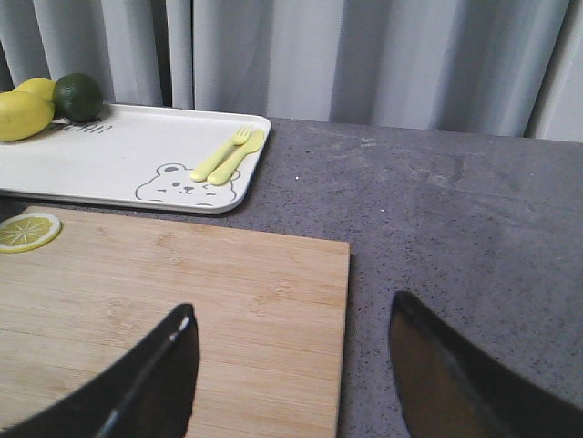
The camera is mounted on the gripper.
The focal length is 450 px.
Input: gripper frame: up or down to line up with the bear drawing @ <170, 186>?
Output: To aim directly at the bear drawing @ <170, 186>, the end effector must shift, in its own frame, down.
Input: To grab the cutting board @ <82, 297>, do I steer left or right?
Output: Should be left.
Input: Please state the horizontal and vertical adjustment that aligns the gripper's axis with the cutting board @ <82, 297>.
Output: It's 166 mm to the left and 118 mm down.
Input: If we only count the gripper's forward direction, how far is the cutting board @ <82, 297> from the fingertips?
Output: 209 mm or so.
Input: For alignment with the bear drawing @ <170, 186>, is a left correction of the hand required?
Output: Yes
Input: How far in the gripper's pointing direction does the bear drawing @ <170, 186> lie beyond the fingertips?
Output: 401 mm ahead.
